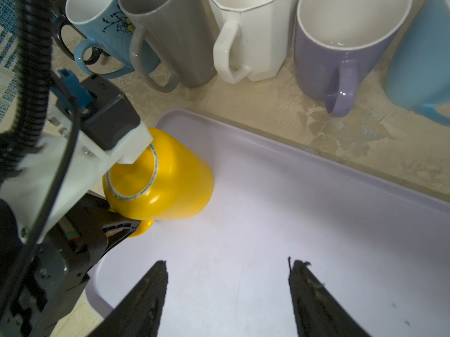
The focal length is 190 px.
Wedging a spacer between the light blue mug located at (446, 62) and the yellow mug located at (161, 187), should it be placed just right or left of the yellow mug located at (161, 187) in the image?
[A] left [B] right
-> B
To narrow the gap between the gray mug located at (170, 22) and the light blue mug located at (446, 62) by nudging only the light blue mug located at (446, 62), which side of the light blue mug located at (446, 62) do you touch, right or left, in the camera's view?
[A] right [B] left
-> A
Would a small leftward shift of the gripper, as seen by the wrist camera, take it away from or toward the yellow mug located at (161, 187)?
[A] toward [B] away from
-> A
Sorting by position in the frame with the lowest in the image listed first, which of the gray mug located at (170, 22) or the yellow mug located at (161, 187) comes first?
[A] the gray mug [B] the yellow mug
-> B
